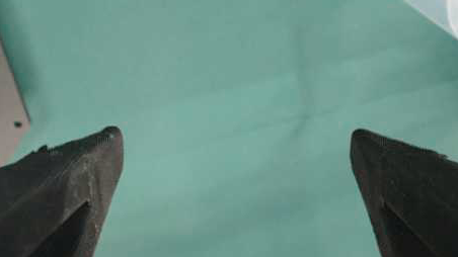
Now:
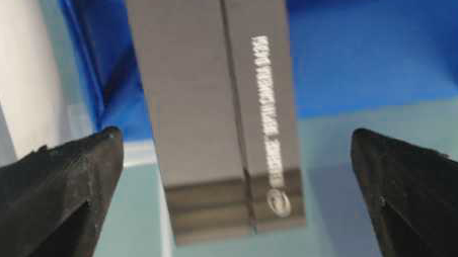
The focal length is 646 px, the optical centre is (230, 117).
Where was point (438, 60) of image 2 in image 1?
out of view
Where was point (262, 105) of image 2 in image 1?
out of view
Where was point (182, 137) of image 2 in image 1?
out of view
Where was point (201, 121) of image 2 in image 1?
out of view
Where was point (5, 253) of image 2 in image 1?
on the gripper
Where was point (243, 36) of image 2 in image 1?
out of view
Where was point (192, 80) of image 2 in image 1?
out of view
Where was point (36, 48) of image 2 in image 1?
out of view
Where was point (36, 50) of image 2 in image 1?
out of view
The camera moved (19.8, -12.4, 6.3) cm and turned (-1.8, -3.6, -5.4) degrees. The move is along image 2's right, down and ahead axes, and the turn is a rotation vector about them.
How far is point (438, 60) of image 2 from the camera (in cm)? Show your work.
In image 1: out of view, so can't triangulate
Depth by eye ≈ 33.0 cm
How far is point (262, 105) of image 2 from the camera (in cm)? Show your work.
In image 1: out of view, so can't triangulate
Depth by eye ≈ 22.9 cm
